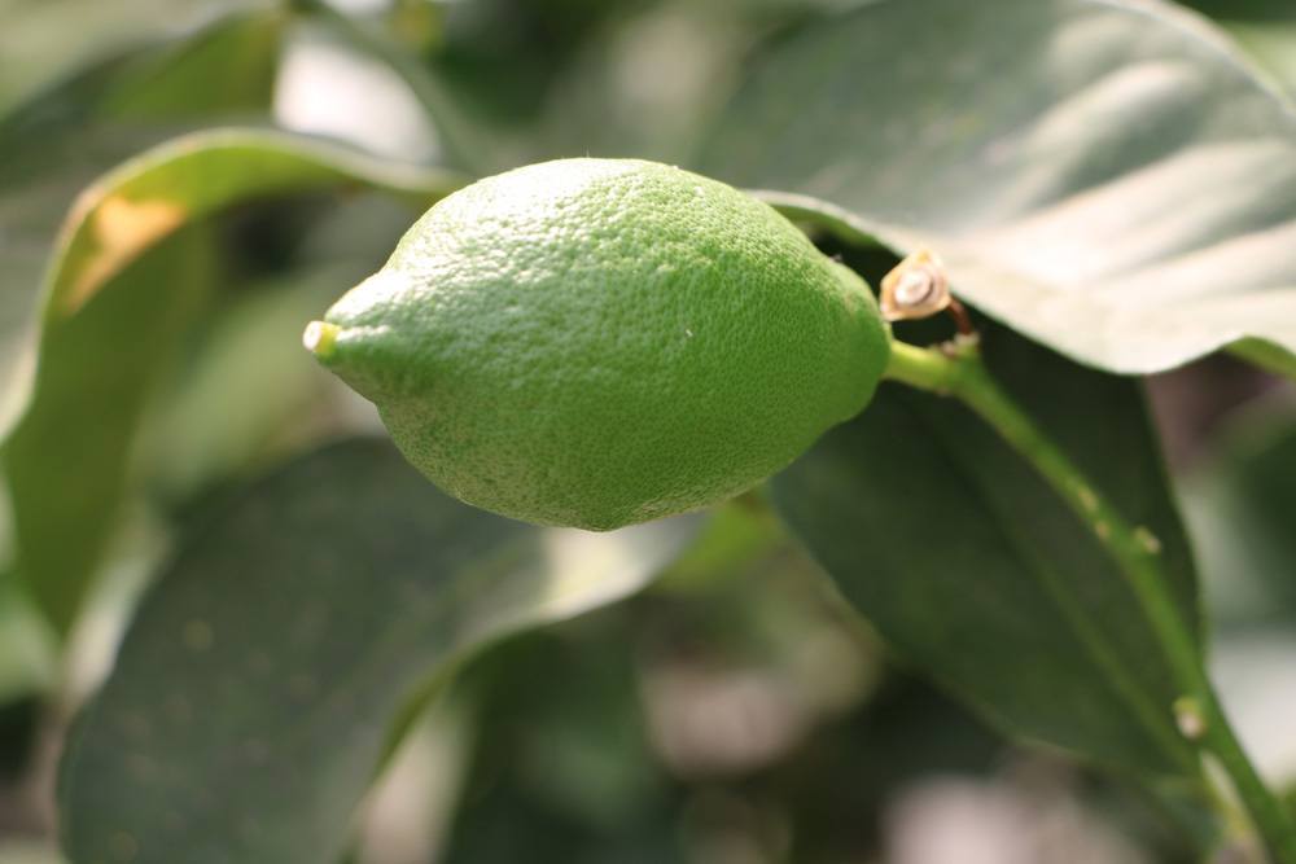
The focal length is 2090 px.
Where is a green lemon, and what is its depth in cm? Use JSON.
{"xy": [605, 341], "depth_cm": 24.6}
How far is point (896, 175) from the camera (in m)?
0.329
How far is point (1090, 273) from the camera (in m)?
0.304
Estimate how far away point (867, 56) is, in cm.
34.8
